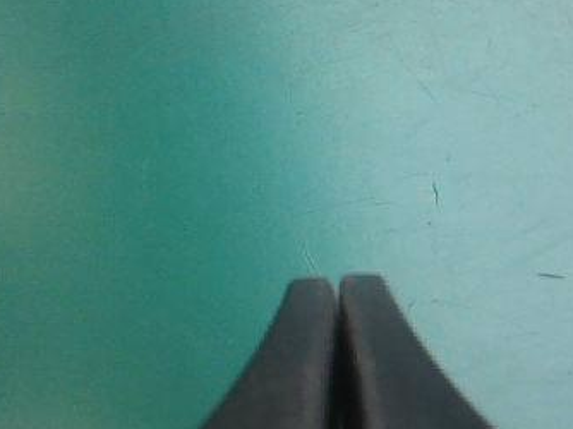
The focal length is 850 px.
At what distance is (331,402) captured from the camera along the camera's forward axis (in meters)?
0.097

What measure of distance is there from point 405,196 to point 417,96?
4.4 cm

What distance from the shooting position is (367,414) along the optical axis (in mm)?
85

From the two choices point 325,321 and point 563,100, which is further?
point 563,100

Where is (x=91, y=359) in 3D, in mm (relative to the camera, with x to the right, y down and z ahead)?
(-71, 52, 324)

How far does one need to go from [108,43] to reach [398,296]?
0.167m

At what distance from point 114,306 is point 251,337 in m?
0.054

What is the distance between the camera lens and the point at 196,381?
0.316 metres

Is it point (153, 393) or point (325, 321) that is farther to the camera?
point (153, 393)

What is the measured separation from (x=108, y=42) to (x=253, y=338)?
5.77 inches

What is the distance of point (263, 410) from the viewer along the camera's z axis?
8.5 cm

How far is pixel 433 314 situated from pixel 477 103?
88 millimetres

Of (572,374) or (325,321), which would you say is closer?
(325,321)

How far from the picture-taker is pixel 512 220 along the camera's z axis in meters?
0.319

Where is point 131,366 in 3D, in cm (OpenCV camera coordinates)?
(-5.6, 5.4, 32.1)

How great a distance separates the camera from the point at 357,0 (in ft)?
1.181

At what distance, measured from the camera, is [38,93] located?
36.5 cm

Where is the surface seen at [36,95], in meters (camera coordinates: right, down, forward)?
(-0.106, -0.051, 0.365)

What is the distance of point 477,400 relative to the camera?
30.0cm

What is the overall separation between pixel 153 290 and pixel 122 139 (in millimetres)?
66

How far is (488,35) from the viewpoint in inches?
13.61
